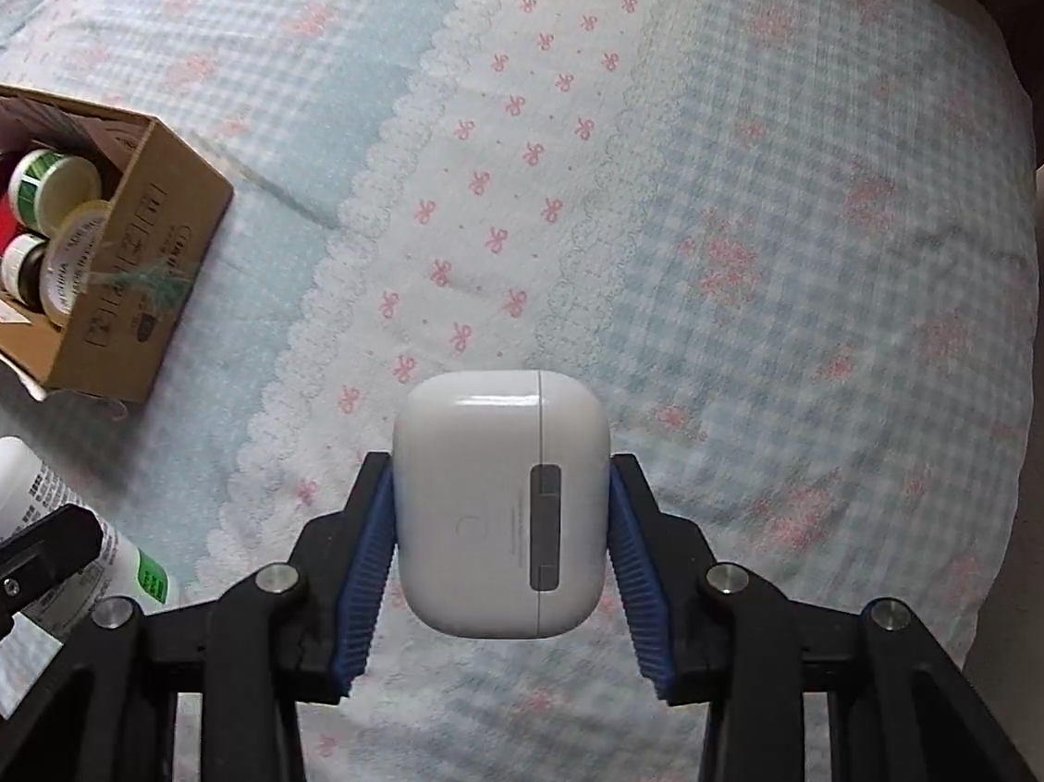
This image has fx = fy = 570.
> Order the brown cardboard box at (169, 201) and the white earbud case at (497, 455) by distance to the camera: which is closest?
Looks like the white earbud case.
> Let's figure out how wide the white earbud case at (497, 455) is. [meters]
About 0.042 m.
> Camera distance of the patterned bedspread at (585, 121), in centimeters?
34.2 cm.
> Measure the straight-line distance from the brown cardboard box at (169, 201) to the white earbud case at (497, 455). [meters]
About 0.294 m, straight-line.
